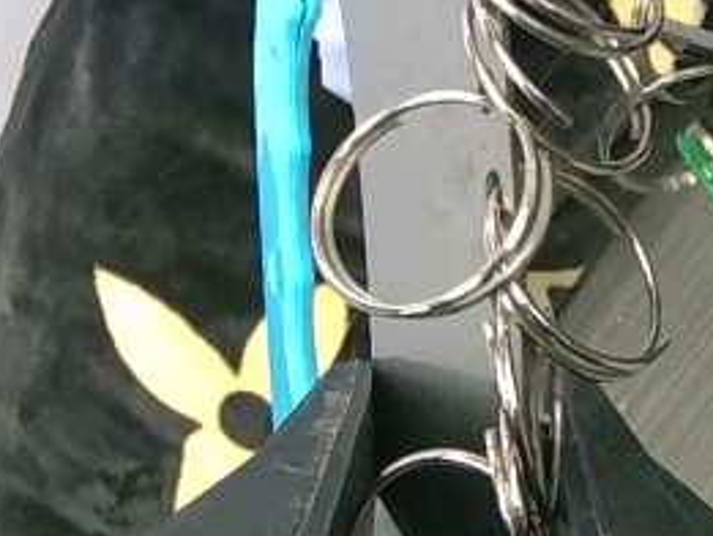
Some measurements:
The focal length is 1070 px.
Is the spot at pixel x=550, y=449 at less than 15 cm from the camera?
yes
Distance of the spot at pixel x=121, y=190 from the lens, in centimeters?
The camera is 44.9 cm from the spot at pixel x=121, y=190.
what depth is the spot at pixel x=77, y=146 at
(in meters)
0.465 m.
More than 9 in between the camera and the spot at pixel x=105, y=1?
yes
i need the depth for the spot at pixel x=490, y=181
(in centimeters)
12.4 cm from the camera.
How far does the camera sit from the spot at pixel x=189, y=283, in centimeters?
The spot at pixel x=189, y=283 sits about 44.4 cm away.
